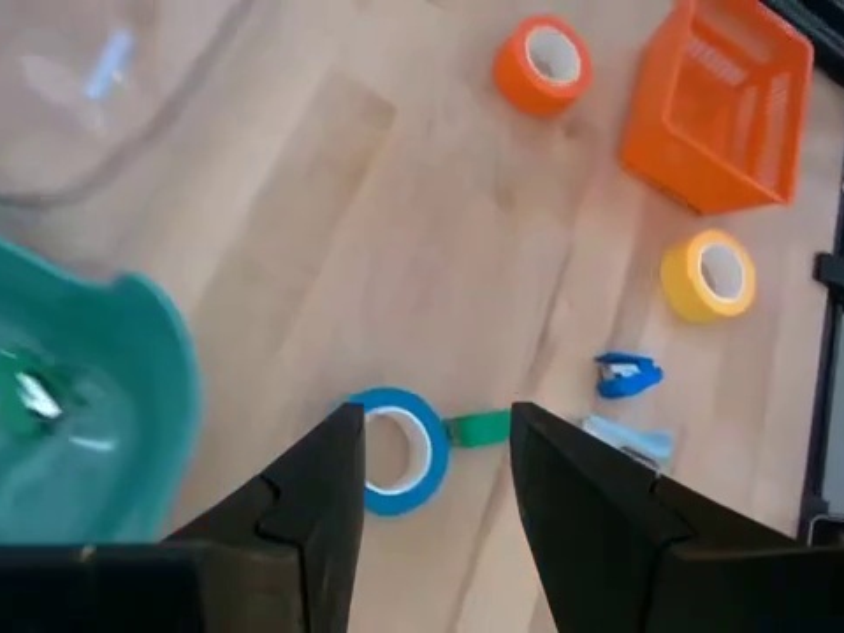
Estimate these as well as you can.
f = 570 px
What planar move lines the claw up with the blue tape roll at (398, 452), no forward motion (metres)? 0.003m to the left, 0.106m down
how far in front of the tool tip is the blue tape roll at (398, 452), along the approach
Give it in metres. 0.154m
